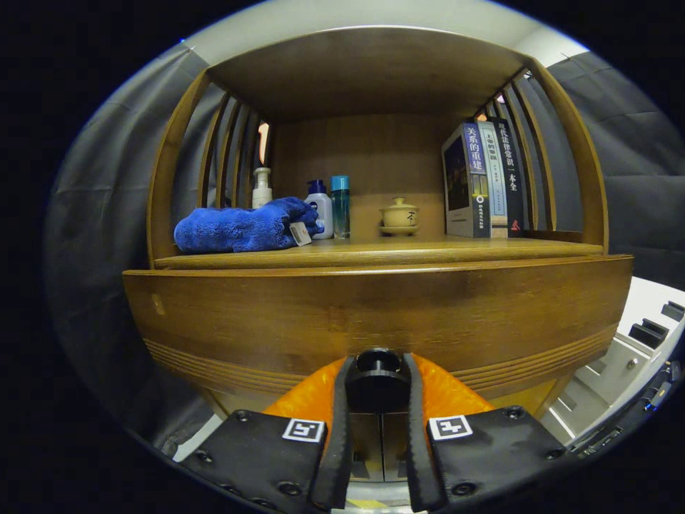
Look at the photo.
Roughly how far is the saucer @ 400,230 from point 214,241 in the actual scene? A rough figure will do.
33 cm
How far is the white pump bottle @ 262,188 from the slim teal bottle @ 340,205? A rough figure will do.
18 cm
From where this photo was taken, how far away is the folded blue towel @ 241,226? A rough figure will do.
24 cm
